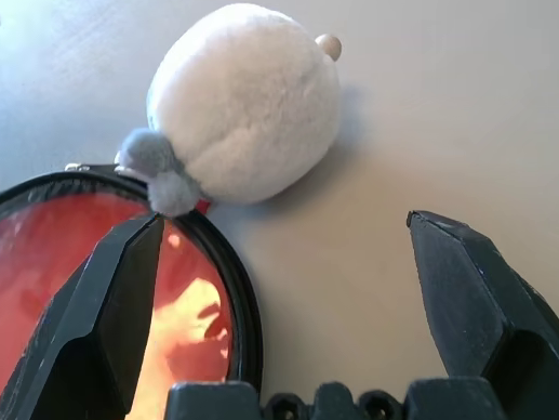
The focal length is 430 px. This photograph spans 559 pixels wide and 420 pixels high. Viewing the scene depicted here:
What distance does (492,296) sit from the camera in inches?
3.25

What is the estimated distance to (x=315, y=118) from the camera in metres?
0.19

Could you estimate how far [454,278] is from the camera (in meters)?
0.10

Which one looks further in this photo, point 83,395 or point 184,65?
point 184,65

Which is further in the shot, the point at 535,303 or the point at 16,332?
the point at 16,332

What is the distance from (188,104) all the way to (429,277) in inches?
4.47

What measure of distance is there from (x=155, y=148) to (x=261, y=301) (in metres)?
0.07

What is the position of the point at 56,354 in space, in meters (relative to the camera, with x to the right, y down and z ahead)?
(-0.038, 0.025, 0.070)

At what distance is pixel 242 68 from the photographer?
0.561 feet

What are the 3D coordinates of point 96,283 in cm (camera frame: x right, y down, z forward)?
(-3.7, 1.5, 8.5)

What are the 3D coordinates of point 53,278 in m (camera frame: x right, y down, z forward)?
(-0.101, 0.031, 0.184)

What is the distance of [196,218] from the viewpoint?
7.39 inches

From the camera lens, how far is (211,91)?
17.1 cm

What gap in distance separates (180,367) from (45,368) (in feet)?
0.32

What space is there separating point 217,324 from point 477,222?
0.12 meters

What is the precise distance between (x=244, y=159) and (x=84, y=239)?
0.09m

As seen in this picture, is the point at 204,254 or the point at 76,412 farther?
the point at 204,254

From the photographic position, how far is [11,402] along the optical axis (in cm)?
6.3

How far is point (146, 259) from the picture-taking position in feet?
0.35

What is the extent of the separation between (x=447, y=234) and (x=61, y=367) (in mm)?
86

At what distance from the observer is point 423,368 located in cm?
15.6
